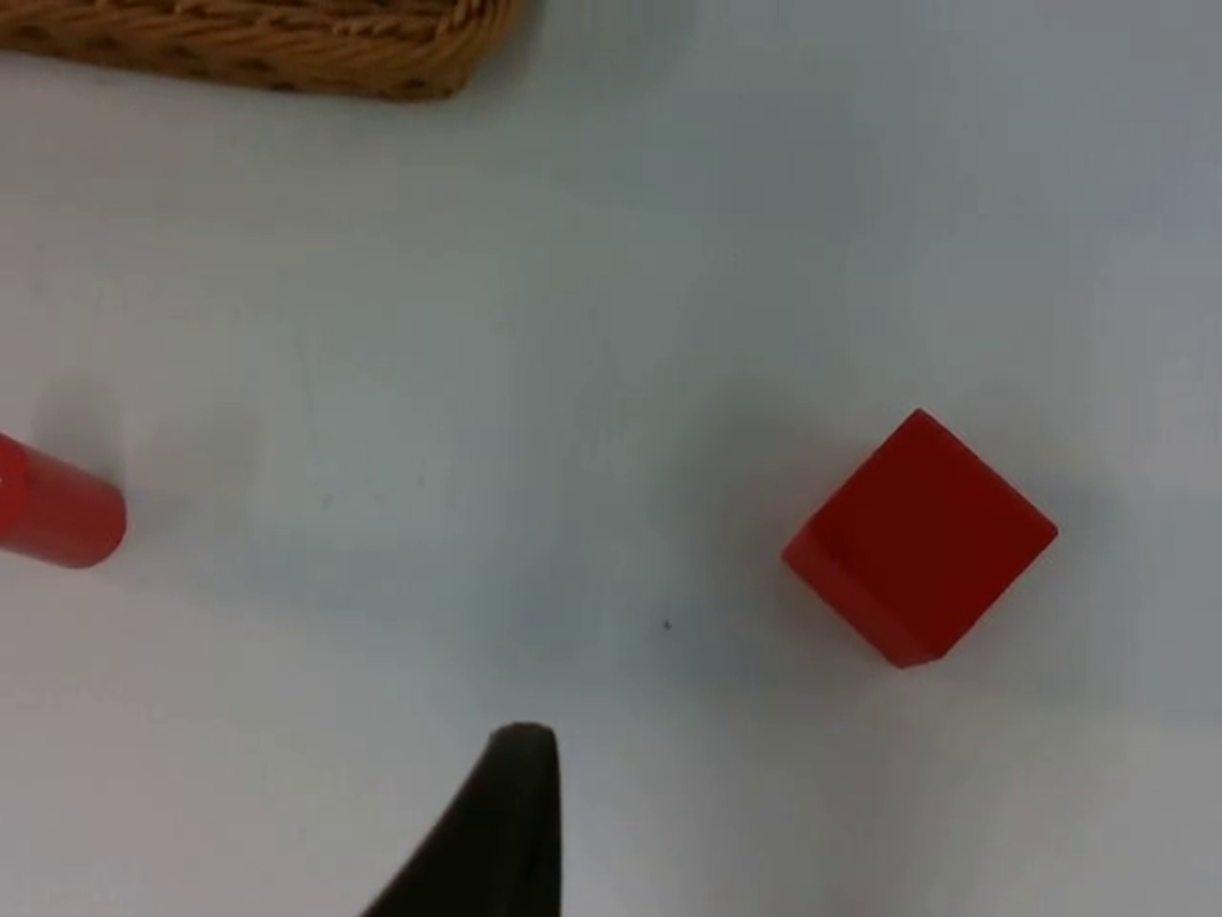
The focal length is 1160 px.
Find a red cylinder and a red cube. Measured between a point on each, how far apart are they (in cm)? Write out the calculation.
Red cylinder: pixel (54, 509), depth ~ 32.5 cm
Red cube: pixel (921, 537), depth ~ 31.0 cm
Gap in the image plane ~ 23.6 cm
Depth gap = 32.5 - 31.0 = 1.5 cm
Total distance = sqrt(gap in the image plane**2 + depth gap**2) = sqrt(23.6**2 + 1.5**2) = 23.6 cm
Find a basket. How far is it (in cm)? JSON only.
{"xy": [289, 50], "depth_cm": 35.2}
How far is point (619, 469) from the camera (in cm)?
36.8
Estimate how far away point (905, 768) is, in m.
0.345
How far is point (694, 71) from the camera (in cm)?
40.0
